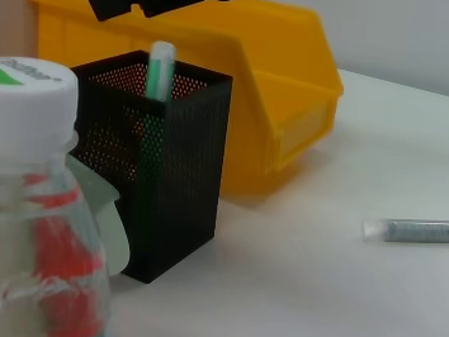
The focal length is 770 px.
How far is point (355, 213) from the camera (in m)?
0.560
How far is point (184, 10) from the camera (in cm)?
67.4
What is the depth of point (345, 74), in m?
0.924
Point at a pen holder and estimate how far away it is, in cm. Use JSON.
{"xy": [160, 150], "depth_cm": 41.0}
